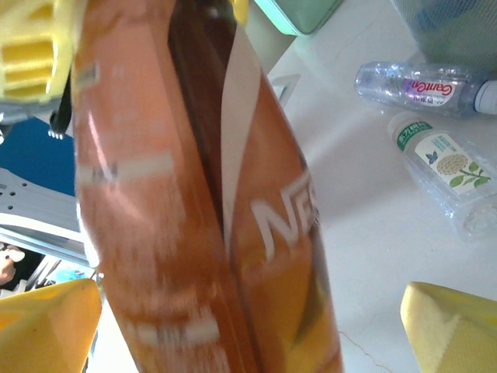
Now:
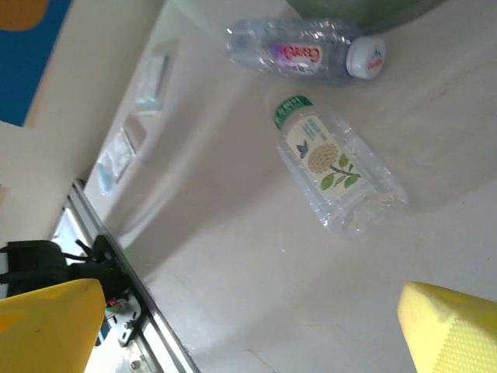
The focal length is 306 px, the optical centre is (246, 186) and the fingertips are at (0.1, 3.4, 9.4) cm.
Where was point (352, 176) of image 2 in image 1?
[482, 178]
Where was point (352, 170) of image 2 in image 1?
[482, 174]
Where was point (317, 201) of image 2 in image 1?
[444, 196]
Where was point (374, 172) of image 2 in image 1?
out of view
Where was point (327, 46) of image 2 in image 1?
[460, 84]
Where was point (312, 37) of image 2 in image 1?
[447, 76]
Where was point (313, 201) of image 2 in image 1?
[439, 197]
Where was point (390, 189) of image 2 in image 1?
out of view
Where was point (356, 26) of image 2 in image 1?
[487, 72]
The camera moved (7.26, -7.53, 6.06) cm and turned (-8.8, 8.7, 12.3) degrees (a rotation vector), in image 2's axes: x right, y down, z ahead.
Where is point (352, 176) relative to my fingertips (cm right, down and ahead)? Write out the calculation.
In image 1: (482, 178)
Lens distortion: small
Corrected for the turn = (482, 178) rotated by (8.8, -8.7, -12.3) degrees = (409, 91)
Parallax in y = 91 - 176 = -85 px
Pixels from centre = 91 - 186 = -95 px
Depth = (focal length × move down - pixels from centre × move ahead) / parallax = (306 × (-7.53) - (-95) × 6.06) / (-85) = (-2304.18 - (-575.7)) / (-85) = -1728.48 / (-85) = 20.3 cm
Right of the camera = (x - centre x) × depth / focal length = (352 - 246) × 20.3 / 306 = 7.0 cm
Down from the camera = (y - centre y) × depth / focal length = (176 - 186) × 20.3 / 306 = -0.7 cm
From the fingertips = (right, down, depth) - fingertips = (7.0, -0.7, 20.3) - (0.1, 3.4, 9.4) = (6.9, -4.1, 10.9) cm
Is that point where the fingertips would close? no
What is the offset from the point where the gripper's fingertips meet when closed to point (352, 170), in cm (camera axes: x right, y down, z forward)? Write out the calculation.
In image 1: (482, 174)
Lens distortion: small
Corrected for the turn = (482, 174) rotated by (8.8, -8.7, -12.3) degrees = (409, 88)
Parallax in y = 88 - 170 = -82 px
Pixels from centre = 88 - 186 = -98 px
Depth = (focal length × move down - pixels from centre × move ahead) / parallax = (306 × (-7.53) - (-98) × 6.06) / (-82) = (-2304.18 - (-593.88)) / (-82) = -1710.3 / (-82) = 20.9 cm
Right of the camera = (x - centre x) × depth / focal length = (352 - 246) × 20.9 / 306 = 7.2 cm
Down from the camera = (y - centre y) × depth / focal length = (170 - 186) × 20.9 / 306 = -1.1 cm
From the fingertips = (right, down, depth) - fingertips = (7.2, -1.1, 20.9) - (0.1, 3.4, 9.4) = (7.1, -4.5, 11.5) cm
Is that point where the fingertips would close? no
